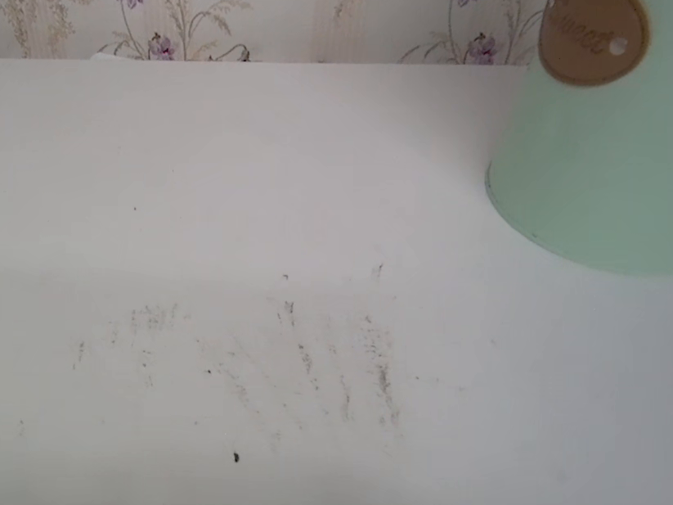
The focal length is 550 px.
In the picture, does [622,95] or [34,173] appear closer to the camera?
[622,95]

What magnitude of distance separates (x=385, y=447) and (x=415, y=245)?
10.9 centimetres

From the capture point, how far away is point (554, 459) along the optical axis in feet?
0.704

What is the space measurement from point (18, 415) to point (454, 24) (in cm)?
38.3

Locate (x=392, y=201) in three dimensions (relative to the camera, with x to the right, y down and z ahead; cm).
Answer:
(2.6, -2.4, 31.5)

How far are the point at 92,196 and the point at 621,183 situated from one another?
24.7 cm

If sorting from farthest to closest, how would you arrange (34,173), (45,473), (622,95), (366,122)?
(366,122) → (34,173) → (622,95) → (45,473)

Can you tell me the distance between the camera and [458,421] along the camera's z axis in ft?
0.720

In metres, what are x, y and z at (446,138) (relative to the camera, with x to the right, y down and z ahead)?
(0.060, -0.062, 0.365)

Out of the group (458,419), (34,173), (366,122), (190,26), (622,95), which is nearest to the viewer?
(458,419)

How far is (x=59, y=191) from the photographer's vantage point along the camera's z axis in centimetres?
29.3

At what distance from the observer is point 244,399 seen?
211 millimetres

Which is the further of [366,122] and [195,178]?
[366,122]

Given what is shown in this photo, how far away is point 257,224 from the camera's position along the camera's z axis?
0.945 ft

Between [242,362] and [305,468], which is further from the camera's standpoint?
[242,362]

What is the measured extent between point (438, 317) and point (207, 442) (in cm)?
11.4

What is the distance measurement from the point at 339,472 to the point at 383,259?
0.111m

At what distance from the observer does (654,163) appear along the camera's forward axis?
25.4 cm

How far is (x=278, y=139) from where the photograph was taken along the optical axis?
1.155 ft

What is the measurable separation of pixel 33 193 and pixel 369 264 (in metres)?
0.191

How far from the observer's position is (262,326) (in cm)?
24.0

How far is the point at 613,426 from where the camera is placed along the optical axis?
0.229 m

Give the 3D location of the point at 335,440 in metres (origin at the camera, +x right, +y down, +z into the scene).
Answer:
(-0.001, 0.065, 0.205)
